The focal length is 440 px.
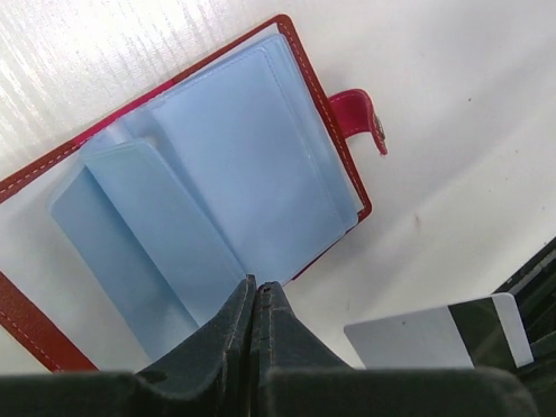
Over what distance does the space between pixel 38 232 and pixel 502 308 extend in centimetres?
15.7

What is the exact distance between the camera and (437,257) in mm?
262

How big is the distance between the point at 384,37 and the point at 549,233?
204mm

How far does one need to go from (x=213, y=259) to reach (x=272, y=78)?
7.9 cm

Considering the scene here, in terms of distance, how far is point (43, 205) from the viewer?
156 mm

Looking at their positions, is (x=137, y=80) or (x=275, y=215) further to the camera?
(x=275, y=215)

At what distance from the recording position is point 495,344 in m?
0.135

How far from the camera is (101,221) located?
0.166 metres

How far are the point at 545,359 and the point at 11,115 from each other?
19.1 centimetres

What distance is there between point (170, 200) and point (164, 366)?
8.9 cm

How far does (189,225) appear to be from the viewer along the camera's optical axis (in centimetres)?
16.1

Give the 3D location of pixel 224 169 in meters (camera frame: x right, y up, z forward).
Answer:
(-0.022, 0.016, 0.181)

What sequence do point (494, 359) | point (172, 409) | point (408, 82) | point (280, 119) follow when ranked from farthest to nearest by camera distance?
point (408, 82)
point (280, 119)
point (494, 359)
point (172, 409)

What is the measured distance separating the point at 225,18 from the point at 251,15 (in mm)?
12

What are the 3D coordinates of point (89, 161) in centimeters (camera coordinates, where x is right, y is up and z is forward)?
(-6.7, 1.7, 15.8)

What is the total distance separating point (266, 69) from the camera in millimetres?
185

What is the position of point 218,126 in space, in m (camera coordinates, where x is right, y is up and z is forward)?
(-0.024, 0.032, 0.177)

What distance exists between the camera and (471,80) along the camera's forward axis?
0.248 meters

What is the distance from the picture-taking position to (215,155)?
0.585ft

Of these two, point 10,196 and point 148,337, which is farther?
point 148,337

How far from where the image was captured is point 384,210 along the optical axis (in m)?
0.235

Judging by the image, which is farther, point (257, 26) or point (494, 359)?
point (257, 26)

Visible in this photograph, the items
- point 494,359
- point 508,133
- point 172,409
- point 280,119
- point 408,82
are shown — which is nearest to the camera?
point 172,409
